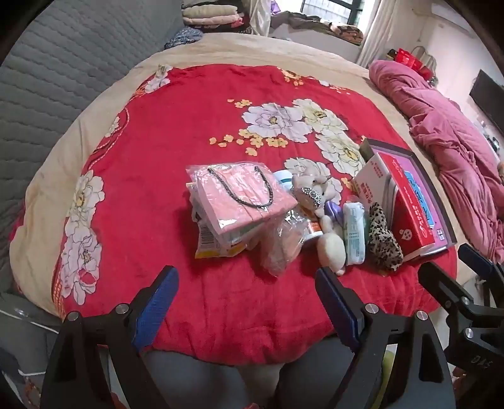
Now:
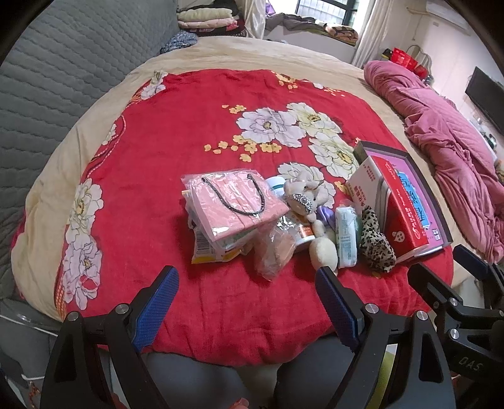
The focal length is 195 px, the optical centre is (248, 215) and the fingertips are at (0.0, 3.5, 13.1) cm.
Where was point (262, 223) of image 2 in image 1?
[269, 216]
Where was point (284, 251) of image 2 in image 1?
[291, 246]
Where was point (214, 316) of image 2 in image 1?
[217, 314]
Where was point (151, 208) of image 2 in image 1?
[153, 200]
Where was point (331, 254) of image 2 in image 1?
[339, 250]
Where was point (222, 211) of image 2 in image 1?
[229, 203]
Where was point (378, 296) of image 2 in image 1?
[384, 294]
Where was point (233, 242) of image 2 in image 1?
[239, 236]
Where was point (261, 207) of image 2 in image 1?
[270, 200]
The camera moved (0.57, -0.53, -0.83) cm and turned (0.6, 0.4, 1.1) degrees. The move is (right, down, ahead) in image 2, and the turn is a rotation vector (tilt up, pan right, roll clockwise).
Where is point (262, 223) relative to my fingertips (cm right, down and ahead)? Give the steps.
In image 1: (269, 216)
Lens distortion: small
With the camera's turn undone = (269, 216) rotated by (-0.6, -0.4, -1.1) degrees = (268, 218)
Disparity in x = 268 − 262 = 6 px, too small to triangulate
Estimated depth ≈ 19.9 cm
Right of the camera = (x − centre x) × depth ÷ focal length = (262 − 248) × 19.9 ÷ 195 = 1.4 cm
Down from the camera = (y − centre y) × depth ÷ focal length = (223 − 215) × 19.9 ÷ 195 = 0.8 cm
Offset = (right, down, depth) − fingertips = (1.4, 0.8, 19.9) − (0.0, 3.5, 13.1) = (1.4, -2.7, 6.8) cm
If I closed now, would that point be between the fingertips? no
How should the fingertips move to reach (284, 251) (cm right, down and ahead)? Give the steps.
In image 1: (291, 246)
Lens distortion: small
With the camera's turn undone = (291, 246) rotated by (-0.6, -0.4, -1.1) degrees = (290, 247)
Disparity in x = 290 − 284 = 6 px, too small to triangulate
Estimated depth ≈ 21.4 cm
Right of the camera = (x − centre x) × depth ÷ focal length = (284 − 248) × 21.4 ÷ 195 = 4.0 cm
Down from the camera = (y − centre y) × depth ÷ focal length = (251 − 215) × 21.4 ÷ 195 = 4.0 cm
Offset = (right, down, depth) − fingertips = (4.0, 4.0, 21.4) − (0.0, 3.5, 13.1) = (4.0, 0.5, 8.3) cm
If I closed now, would that point be between the fingertips? no
